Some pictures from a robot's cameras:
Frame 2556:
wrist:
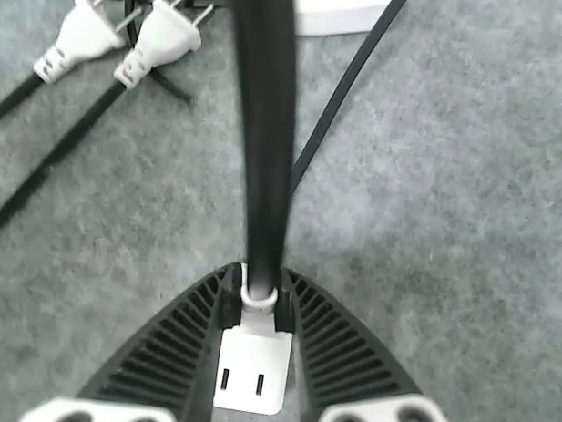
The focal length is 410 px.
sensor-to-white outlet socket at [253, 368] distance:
15 centimeters
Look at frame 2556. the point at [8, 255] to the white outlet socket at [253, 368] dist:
11 centimeters
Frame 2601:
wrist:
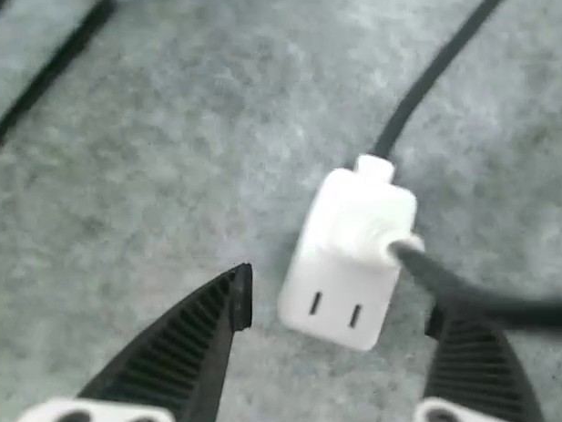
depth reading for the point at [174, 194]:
14 centimeters
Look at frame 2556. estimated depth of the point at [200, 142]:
18 centimeters
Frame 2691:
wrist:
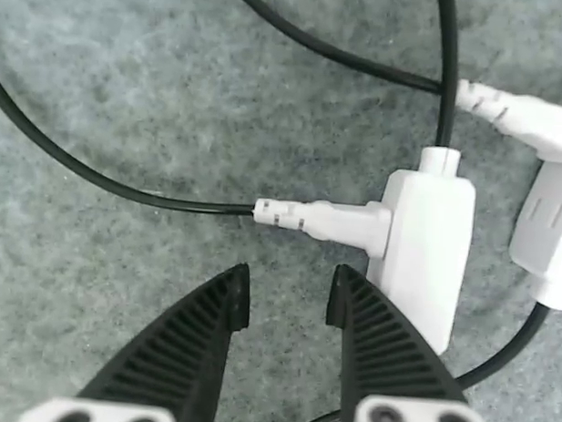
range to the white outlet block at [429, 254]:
11 centimeters
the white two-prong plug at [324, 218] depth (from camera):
12 centimeters
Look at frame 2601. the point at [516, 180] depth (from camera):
14 centimeters
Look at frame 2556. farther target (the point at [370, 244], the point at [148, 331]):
The point at [370, 244]
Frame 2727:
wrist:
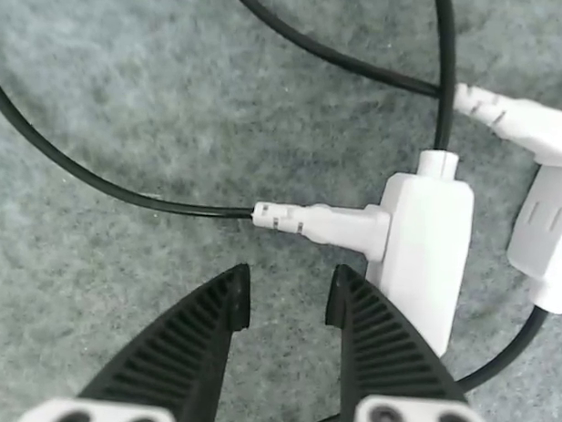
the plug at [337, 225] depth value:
12 centimeters
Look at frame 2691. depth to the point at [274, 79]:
13 centimeters
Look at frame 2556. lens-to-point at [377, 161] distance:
18 centimeters
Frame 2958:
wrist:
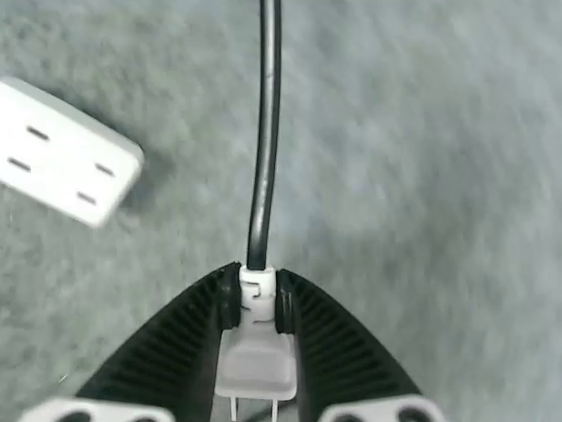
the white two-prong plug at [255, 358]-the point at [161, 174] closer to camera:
The white two-prong plug at [255, 358]
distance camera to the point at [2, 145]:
14 centimeters
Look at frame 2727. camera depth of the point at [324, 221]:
12 centimeters
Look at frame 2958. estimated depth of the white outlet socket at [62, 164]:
14 centimeters
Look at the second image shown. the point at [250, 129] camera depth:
14 centimeters
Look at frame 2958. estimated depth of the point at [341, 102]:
18 centimeters
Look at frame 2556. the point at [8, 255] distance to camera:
17 centimeters
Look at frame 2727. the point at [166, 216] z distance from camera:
14 centimeters
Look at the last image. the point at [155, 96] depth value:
16 centimeters
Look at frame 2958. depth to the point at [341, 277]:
21 centimeters
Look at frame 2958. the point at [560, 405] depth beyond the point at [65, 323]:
12 centimeters
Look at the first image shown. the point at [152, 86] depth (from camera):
19 centimeters
